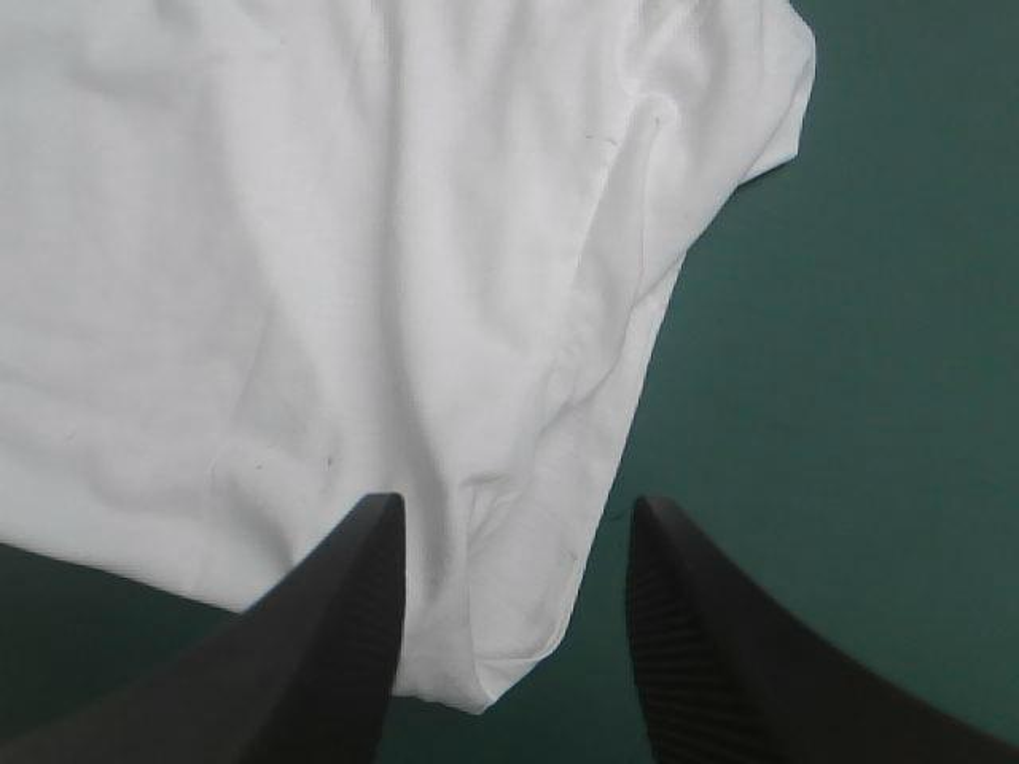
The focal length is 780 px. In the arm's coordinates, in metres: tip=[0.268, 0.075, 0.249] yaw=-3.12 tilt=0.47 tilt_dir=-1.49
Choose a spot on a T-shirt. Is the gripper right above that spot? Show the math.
T-shirt: at (338, 250)
Where the gripper would land: (521, 485)
Gap right in the picture ≈ -0.070 m
Gap up in the picture ≈ 0.085 m
Picture right, in the arm's axes = (cos(yaw), sin(yaw)) = (cos(-3.12), sin(-3.12)) = (-1.000, -0.022)
Picture up, in the arm's axes = (-sin(yaw), cos(yaw)) = (0.022, -1.000)
Move = gap right × picture right + gap up × picture up = -0.070 × (-1.000, -0.022) + 0.085 × (0.022, -1.000) = (0.072, -0.083) m
Target = tip + move = (0.268, 0.075) + (0.072, -0.083) = (0.340, -0.008) m
Length of the move = √(0.072² + (-0.083)²) = 0.110 m
Lined up (within 0.02 m)? 0.110 ≥ 0.02, so no
